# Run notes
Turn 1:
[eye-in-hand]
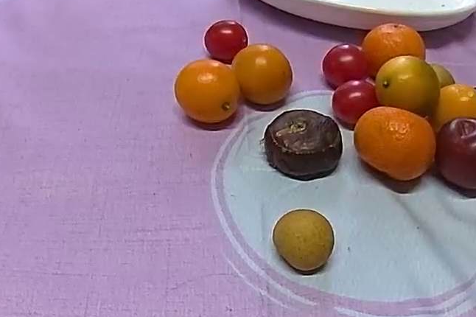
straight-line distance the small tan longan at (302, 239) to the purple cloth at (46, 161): 16.0 cm
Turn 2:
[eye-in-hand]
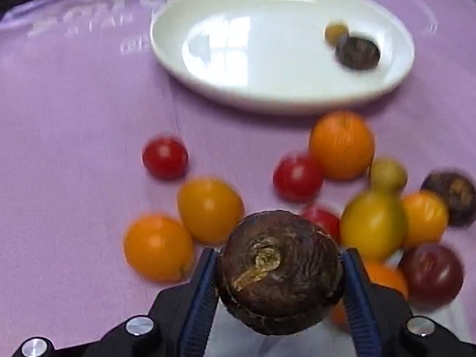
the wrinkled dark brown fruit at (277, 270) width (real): 4.0 cm
